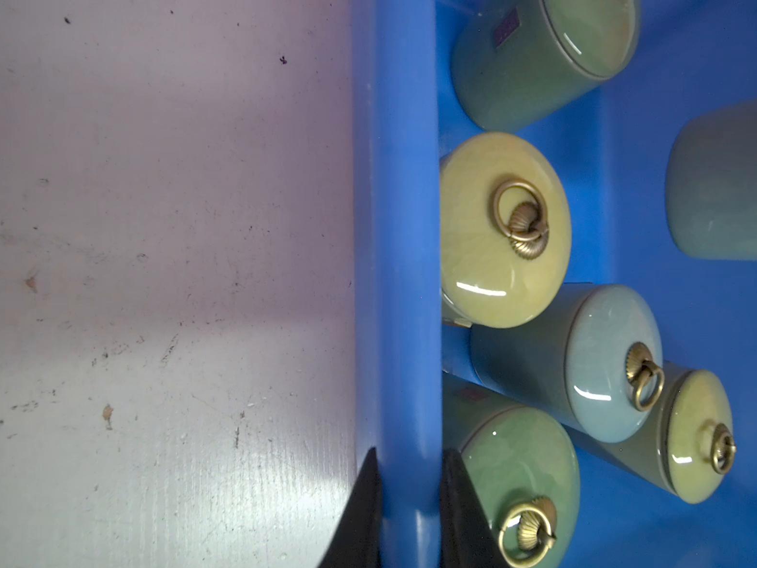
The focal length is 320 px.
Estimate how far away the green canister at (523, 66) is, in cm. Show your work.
Real span ~ 9.9 cm
Endpoints: (451, 66), (625, 66)
Apparent span = 625 - 451 = 174 px
Depth = focal length * real span / apparent span = 320 * 9.9 / 174 = 18.2 cm
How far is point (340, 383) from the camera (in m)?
0.197
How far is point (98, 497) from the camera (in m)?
0.148
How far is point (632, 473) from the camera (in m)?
0.195
